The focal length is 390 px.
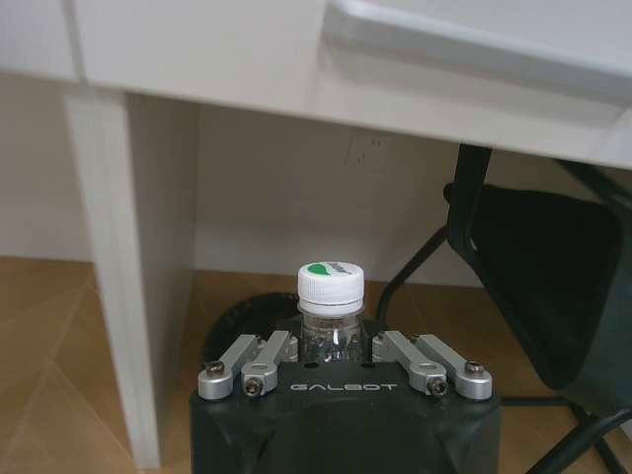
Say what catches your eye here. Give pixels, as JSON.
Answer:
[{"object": "black chair", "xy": [533, 285]}, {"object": "small clear white-capped bottle", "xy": [331, 296]}, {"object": "leg", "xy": [127, 246]}]

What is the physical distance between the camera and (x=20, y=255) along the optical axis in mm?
908
